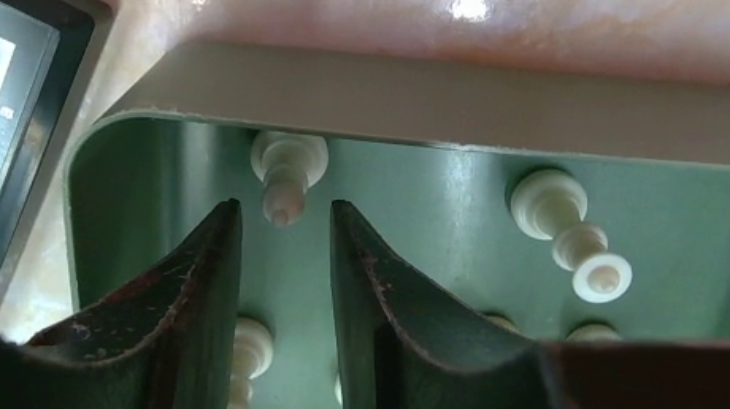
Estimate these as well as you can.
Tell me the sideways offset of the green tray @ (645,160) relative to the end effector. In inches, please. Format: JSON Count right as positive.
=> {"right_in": 2.3}
